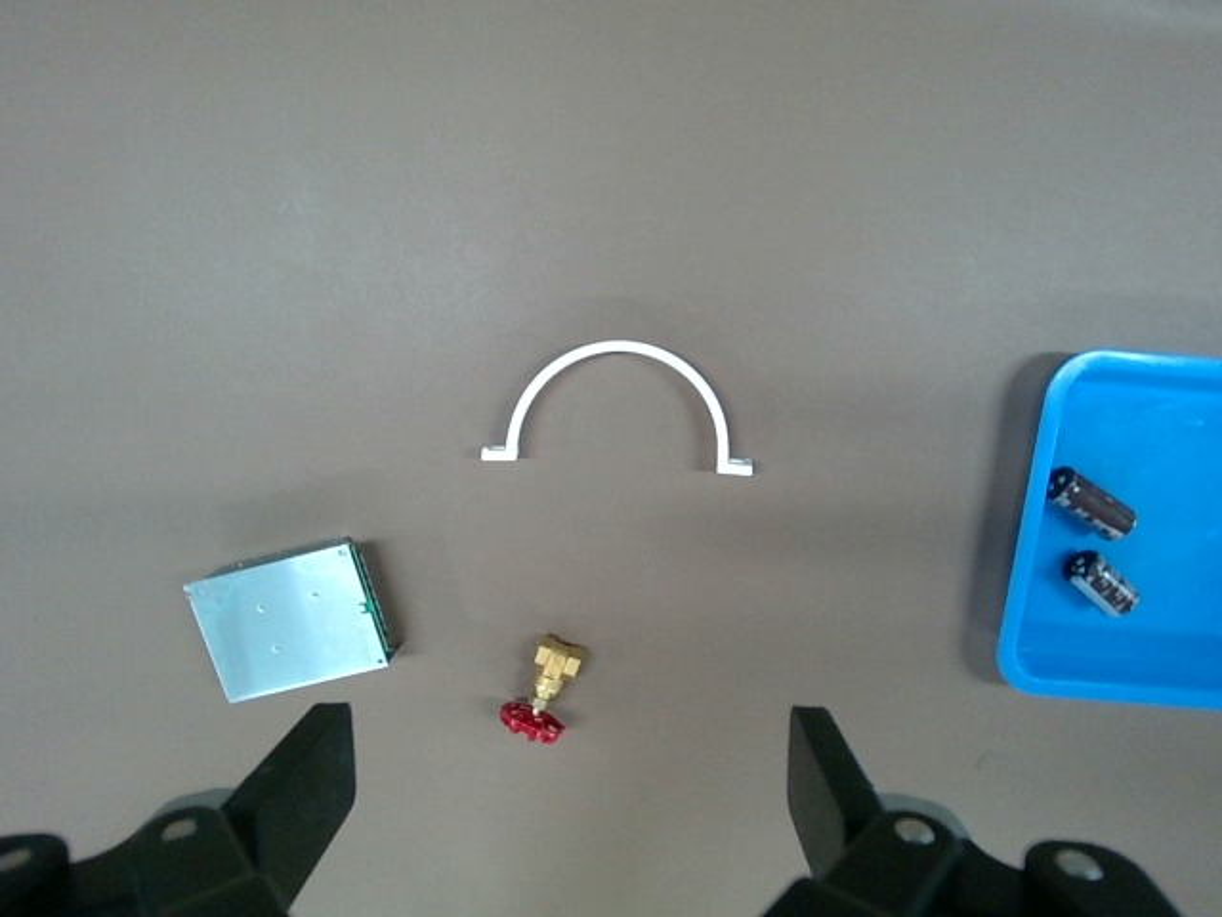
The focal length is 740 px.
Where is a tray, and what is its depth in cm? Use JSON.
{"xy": [1030, 658], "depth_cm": 57.8}
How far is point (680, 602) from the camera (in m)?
0.58
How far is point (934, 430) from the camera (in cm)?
55.9
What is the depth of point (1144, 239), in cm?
53.4
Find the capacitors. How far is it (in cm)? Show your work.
Pixel: (1089, 503)
Edges: (1050, 478), (1130, 530)
Size in the image = √((1130 − 1050)² + (530 − 478)²) = 95 px
True size ≈ 6.8 cm
Distance from the camera = focal length × true size ÷ size in the image = 740 × 6.8 ÷ 95 = 53.0 cm
